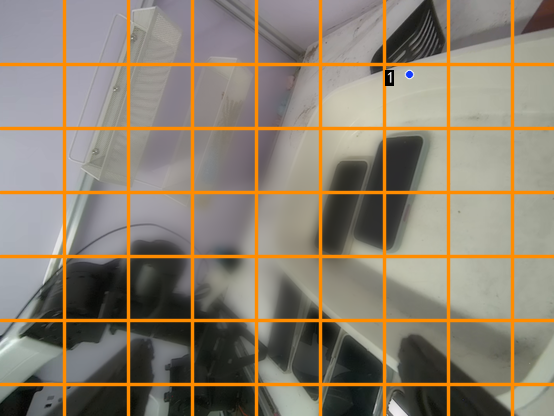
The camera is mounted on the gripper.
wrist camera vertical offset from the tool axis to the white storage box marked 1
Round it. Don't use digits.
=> Up: seven centimetres
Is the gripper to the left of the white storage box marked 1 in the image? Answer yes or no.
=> Yes
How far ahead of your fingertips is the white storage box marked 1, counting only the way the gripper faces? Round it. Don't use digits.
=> Twenty-eight centimetres
